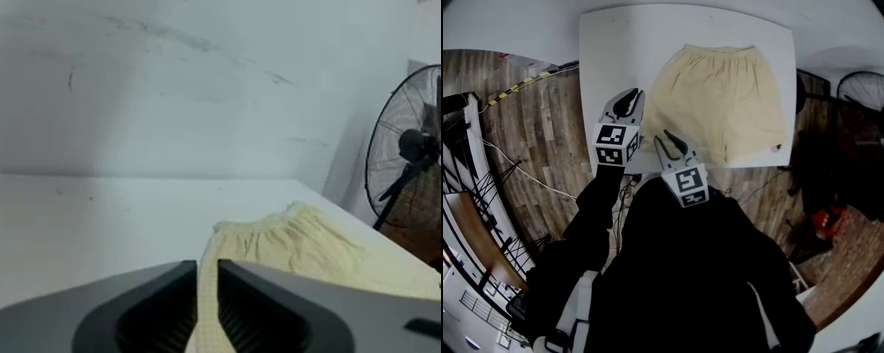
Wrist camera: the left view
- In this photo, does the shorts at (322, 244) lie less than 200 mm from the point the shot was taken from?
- No.
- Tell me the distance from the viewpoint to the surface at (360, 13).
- About 59.4 cm.
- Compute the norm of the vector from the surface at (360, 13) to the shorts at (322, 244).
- About 83.4 cm.
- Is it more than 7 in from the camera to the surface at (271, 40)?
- Yes.
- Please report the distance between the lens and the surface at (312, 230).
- About 38.9 cm.
